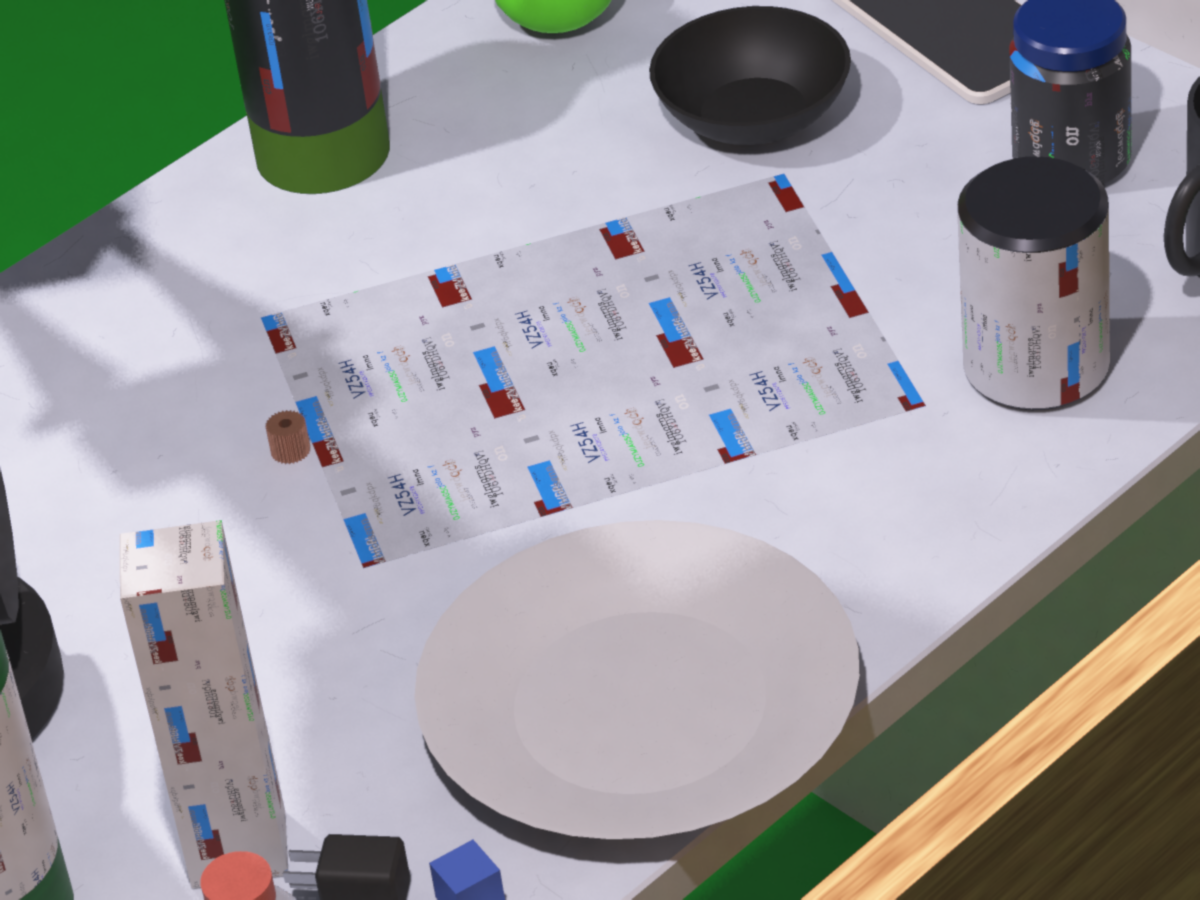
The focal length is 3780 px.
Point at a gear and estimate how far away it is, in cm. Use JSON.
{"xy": [288, 437], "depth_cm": 191.2}
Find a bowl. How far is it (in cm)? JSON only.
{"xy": [750, 73], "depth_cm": 212.6}
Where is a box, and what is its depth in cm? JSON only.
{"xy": [202, 694], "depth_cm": 163.2}
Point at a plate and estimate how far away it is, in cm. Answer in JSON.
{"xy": [637, 679], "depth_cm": 178.0}
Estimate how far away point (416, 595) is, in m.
1.843
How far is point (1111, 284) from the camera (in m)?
1.969
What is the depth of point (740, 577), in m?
1.810
